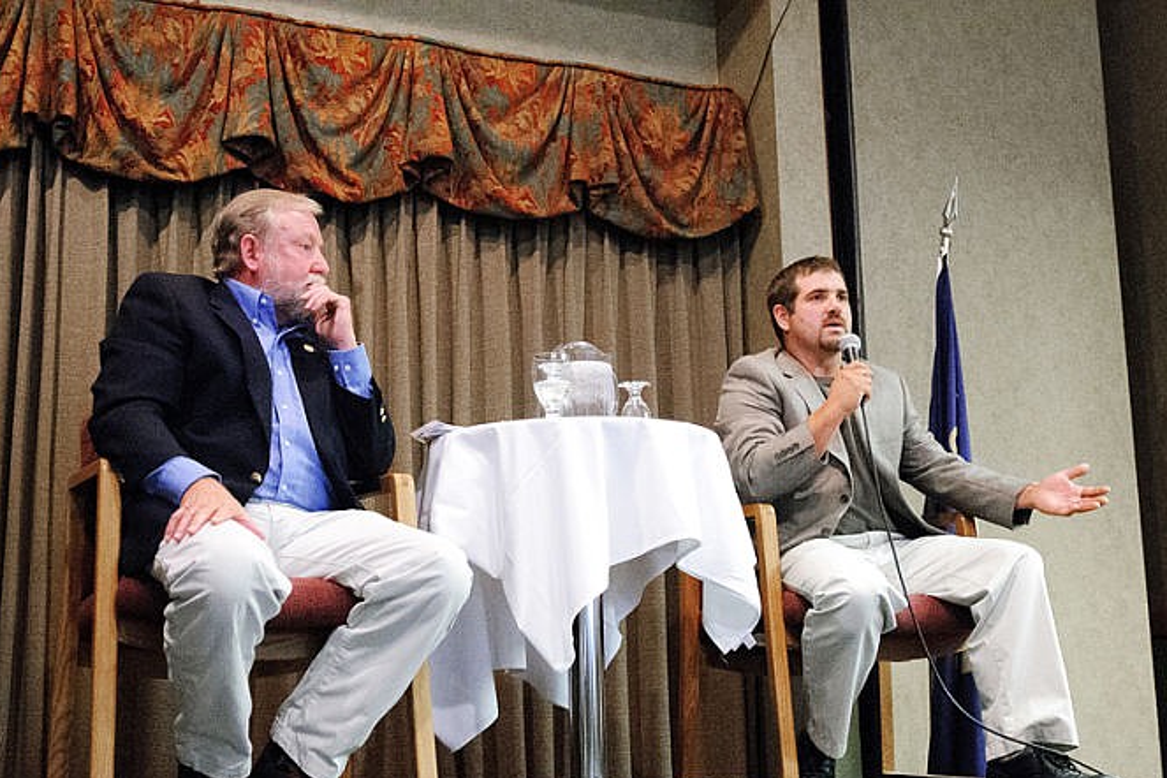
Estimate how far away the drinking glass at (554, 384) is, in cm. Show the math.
Endpoints: (545, 352), (558, 417)
True span ≈ 12.8 cm
Apparent span = √((558 - 545)² + (417 - 352)²) = 66 px
Focal length ≈ 1380 px
Distance = focal length · true span / apparent span = 1380 · 12.8 / 66 = 267.6 cm
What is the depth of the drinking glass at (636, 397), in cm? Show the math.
Endpoints: (635, 380), (635, 417)
True span ≈ 7.5 cm
Apparent span = 417 - 380 = 37 px
Distance = focal length · true span / apparent span = 1380 · 7.5 / 37 = 279.7 cm
